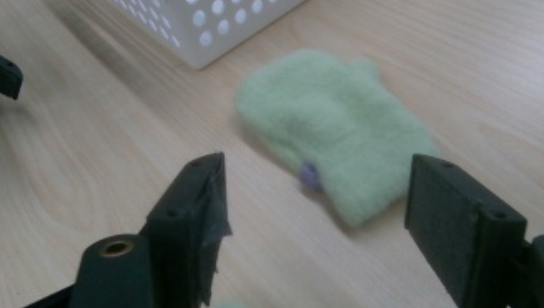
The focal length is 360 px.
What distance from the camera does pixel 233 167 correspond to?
0.204m

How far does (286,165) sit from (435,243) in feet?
0.391

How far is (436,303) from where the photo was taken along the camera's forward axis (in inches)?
5.87

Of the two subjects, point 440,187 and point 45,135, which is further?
point 45,135

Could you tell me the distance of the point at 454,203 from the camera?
0.256 feet

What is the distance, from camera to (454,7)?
0.256m

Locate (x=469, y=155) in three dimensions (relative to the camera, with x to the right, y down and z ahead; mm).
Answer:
(105, 1, 187)

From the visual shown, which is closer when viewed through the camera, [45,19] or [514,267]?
[514,267]

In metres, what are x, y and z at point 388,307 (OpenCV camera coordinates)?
(0.049, 0.065, 0.151)

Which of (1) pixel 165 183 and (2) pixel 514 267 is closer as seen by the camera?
(2) pixel 514 267

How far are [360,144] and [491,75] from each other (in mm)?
106

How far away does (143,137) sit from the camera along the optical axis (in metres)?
0.227

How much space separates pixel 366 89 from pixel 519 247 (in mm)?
135

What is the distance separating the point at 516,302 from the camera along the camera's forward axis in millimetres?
68

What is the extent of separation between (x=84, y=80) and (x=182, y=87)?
0.258 feet

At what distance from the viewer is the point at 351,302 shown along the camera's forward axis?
15.5cm

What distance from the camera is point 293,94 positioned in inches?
7.85
